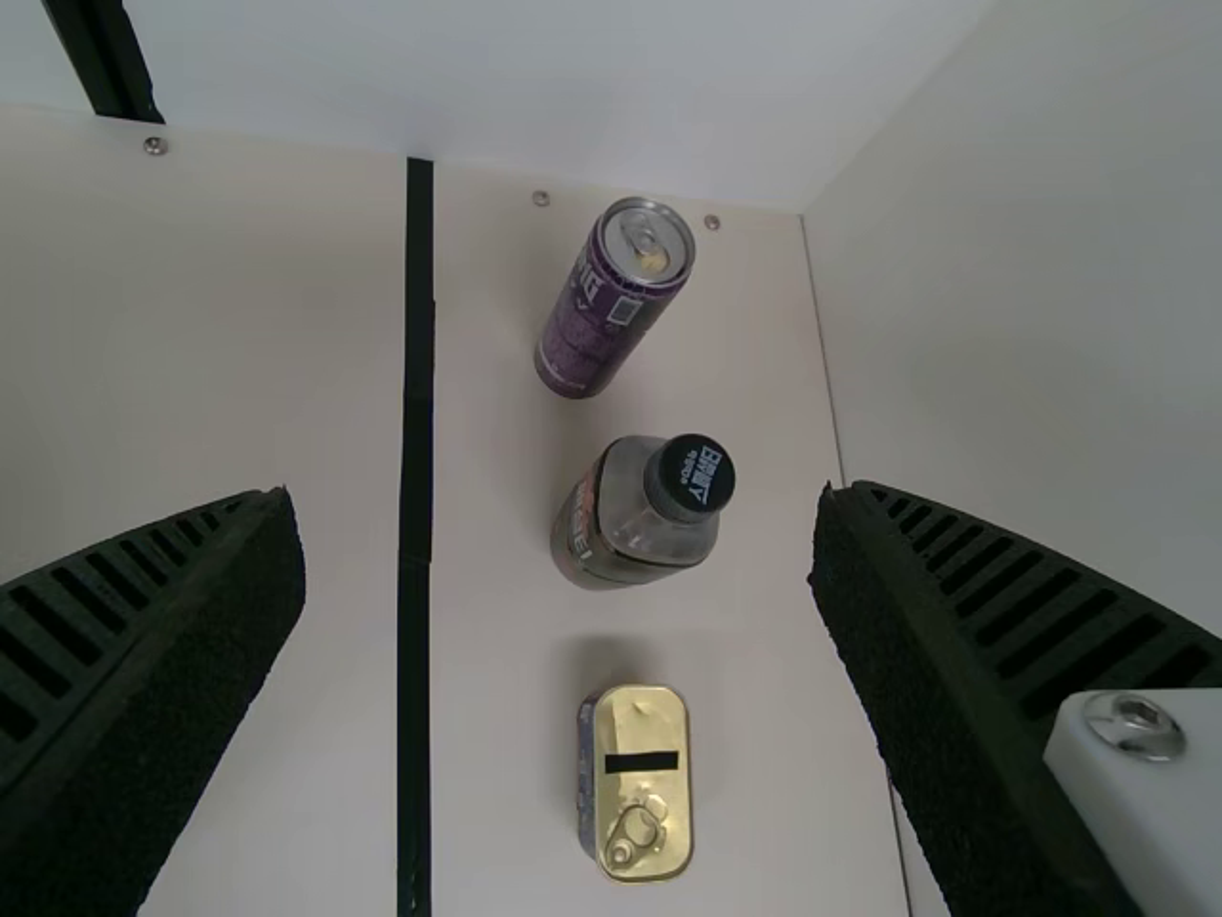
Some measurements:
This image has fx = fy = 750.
- How far is the bottle at (638, 520) from me, looking through this camera? A rough figure will do.
- 0.36 metres
- Please work out how wide the purple can is. A rough figure will do.
- 0.05 metres
- How far is it from the bottle at (638, 520) over to the tin at (634, 774)? A rough figure will do.
- 0.15 metres
- How much distance separates the camera from the tin at (634, 774)? A rough figure will do.
- 0.41 metres
